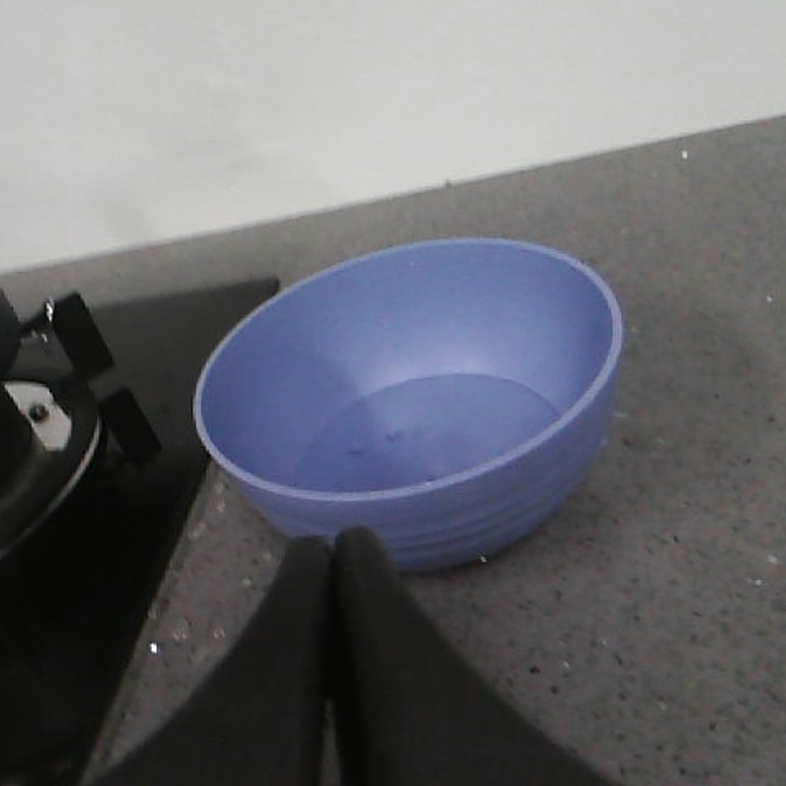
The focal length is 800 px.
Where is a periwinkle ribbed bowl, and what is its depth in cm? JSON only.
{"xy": [417, 397], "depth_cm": 35.1}
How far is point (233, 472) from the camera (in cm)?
24.8
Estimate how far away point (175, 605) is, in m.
0.312
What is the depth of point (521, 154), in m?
0.549
